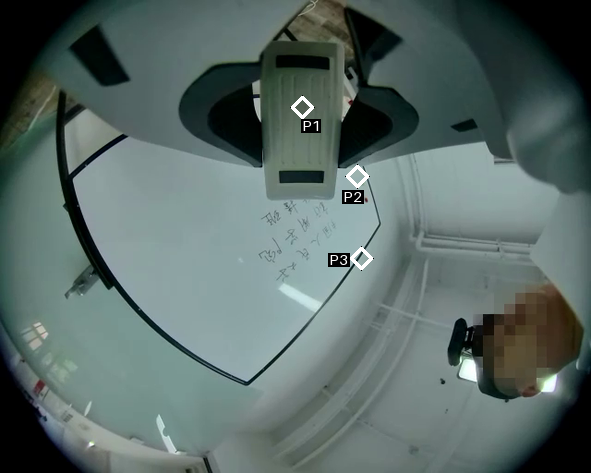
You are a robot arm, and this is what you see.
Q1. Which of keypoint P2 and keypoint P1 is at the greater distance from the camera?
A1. keypoint P2

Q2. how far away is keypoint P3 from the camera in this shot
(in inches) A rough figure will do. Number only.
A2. 59

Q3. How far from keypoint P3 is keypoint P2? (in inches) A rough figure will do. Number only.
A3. 41

